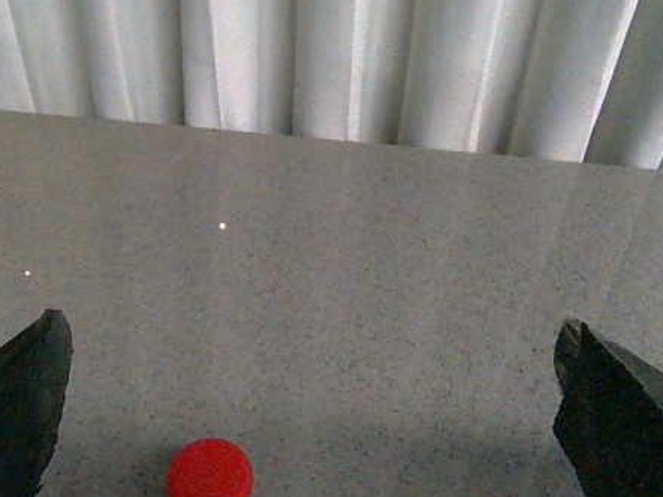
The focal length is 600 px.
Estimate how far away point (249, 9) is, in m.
0.642
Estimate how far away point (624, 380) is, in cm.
8.1
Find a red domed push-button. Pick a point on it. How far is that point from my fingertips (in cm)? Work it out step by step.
Where the fingertips would meet: at (306, 333), depth: about 10.2 cm
Red domed push-button: at (213, 475), depth: about 26.2 cm
Forward = object depth - fingertip depth = 26.2 - 10.2 = 16.0 cm
Right of the fingertips: about -2.7 cm
Down from the fingertips: about 9.6 cm
Total distance = sqrt(forward^2 + right^2 + down^2) = sqrt(16.0^2 + (-2.7)^2 + 9.6^2) = 18.9 cm
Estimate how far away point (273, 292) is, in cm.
48.5
